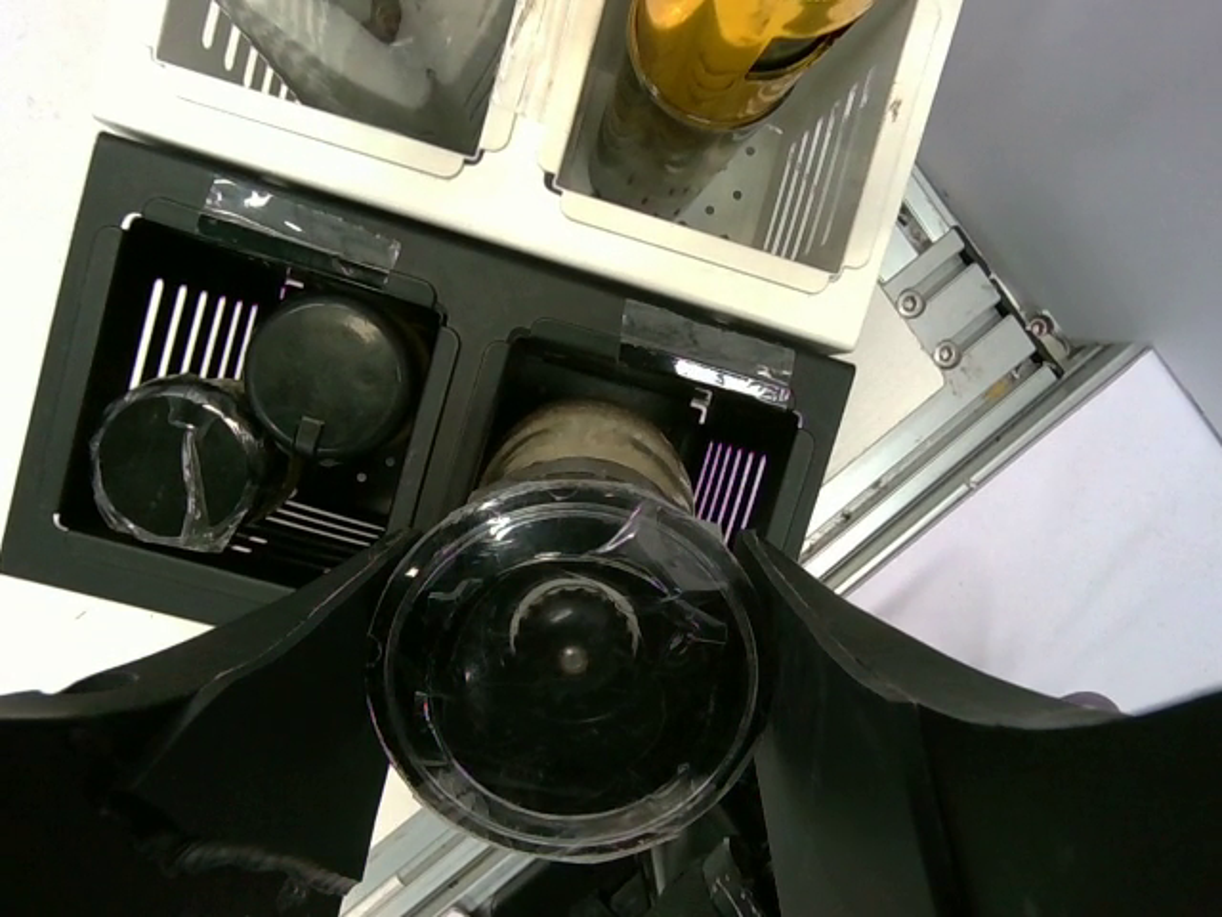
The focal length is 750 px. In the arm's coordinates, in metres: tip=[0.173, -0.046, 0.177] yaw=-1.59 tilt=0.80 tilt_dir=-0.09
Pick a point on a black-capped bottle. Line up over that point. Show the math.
Black-capped bottle: pixel (564, 658)
Spot straight below the gripper: (579, 553)
Offset right in the picture ≈ -0.003 m
Offset up in the picture ≈ -0.008 m
Picture right, in the arm's axes = (cos(yaw), sin(yaw)) = (cos(-1.59), sin(-1.59)) = (-0.019, -1.000)
Picture up, in the arm's axes = (-sin(yaw), cos(yaw)) = (1.000, -0.019)
Move = offset right × picture right + offset up × picture up = -0.003 × (-0.019, -1.000) + (-0.008) × (1.000, -0.019) = (-0.008, 0.003) m
Target = tip + move = (0.173, -0.046) + (-0.008, 0.003) = (0.165, -0.043) m
Distance to move = √((-0.008)² + 0.003²) = 0.009 m
Lined up before moving (within 0.02 m)? 0.009 < 0.02, so yes
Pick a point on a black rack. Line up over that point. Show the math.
Black rack: pixel (464, 405)
Spot straight below the gripper: (579, 553)
Offset right in the picture ≈ -0.027 m
Offset up in the picture ≈ 0.028 m
Picture right, in the arm's axes = (cos(yaw), sin(yaw)) = (cos(-1.59), sin(-1.59)) = (-0.019, -1.000)
Picture up, in the arm's axes = (-sin(yaw), cos(yaw)) = (1.000, -0.019)
Move = offset right × picture right + offset up × picture up = -0.027 × (-0.019, -1.000) + 0.028 × (1.000, -0.019) = (0.029, 0.026) m
Target = tip + move = (0.173, -0.046) + (0.029, 0.026) = (0.202, -0.020) m
Distance to move = √(0.029² + 0.026²) = 0.039 m
Lined up before moving (within 0.02 m)? 0.039 ≥ 0.02, so no
